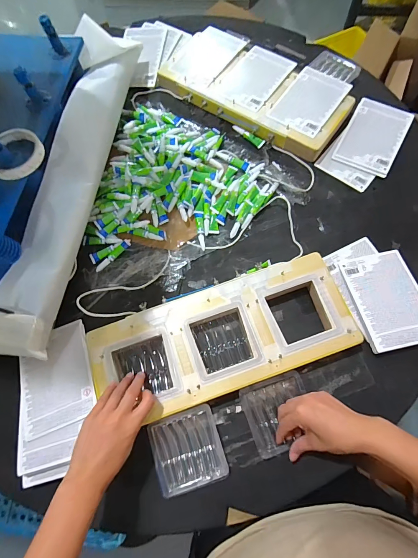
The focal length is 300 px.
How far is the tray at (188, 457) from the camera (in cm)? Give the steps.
Edge pixels: (175, 414), (198, 488)
True size ≈ 12.0 cm
Size in the image = √((198 − 175)² + (488 − 414)²) = 77 px
Distance from the camera = focal length × true size / size in the image = 300 × 12.0 / 77 = 46.8 cm
